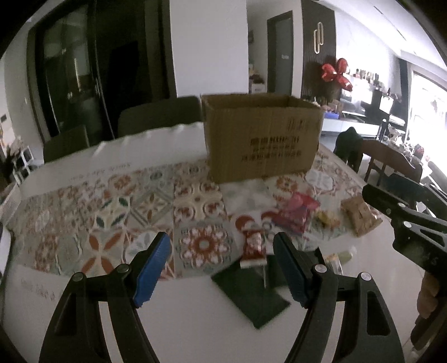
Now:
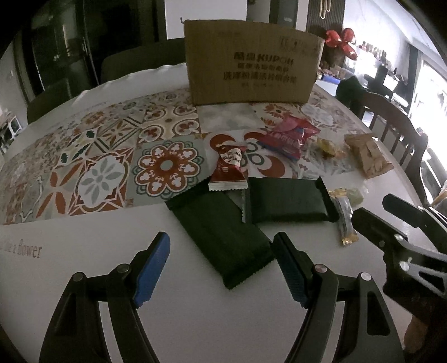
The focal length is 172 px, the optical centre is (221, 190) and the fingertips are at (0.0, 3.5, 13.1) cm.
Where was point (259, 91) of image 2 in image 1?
[270, 167]
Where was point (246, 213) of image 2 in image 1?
[267, 281]
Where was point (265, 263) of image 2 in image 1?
[280, 312]
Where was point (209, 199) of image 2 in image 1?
[240, 273]
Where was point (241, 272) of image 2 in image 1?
[265, 318]
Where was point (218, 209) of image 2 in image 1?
[248, 280]
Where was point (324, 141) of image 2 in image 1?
[323, 214]
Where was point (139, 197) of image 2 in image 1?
[186, 270]
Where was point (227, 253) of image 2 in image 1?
[255, 308]
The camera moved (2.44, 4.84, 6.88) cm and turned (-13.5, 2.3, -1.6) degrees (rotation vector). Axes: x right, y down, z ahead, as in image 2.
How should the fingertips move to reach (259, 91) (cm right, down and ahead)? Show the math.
In image 1: (270, 167)
Lens distortion: too large to triangulate
Depth ≈ 25.7 cm
Right of the camera ≈ 6.5 cm
Down from the camera ≈ -17.0 cm
From the fingertips = (right, down, depth) - fingertips = (6.5, -17.0, 25.7) - (0.0, 3.5, 13.1) = (6.5, -20.5, 12.6) cm
Between the fingers? no
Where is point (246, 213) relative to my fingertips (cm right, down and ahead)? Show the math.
In image 1: (267, 281)
Lens distortion: too large to triangulate
Depth ≈ 13.9 cm
Right of the camera = (x - centre x) · depth / focal length = (246 - 221) · 13.9 / 172 = 2.0 cm
Down from the camera = (y - centre y) · depth / focal length = (213 - 190) · 13.9 / 172 = 1.9 cm
From the fingertips = (right, down, depth) - fingertips = (2.0, 1.9, 13.9) - (0.0, 3.5, 13.1) = (2.0, -1.6, 0.8) cm
Between the fingers? maybe
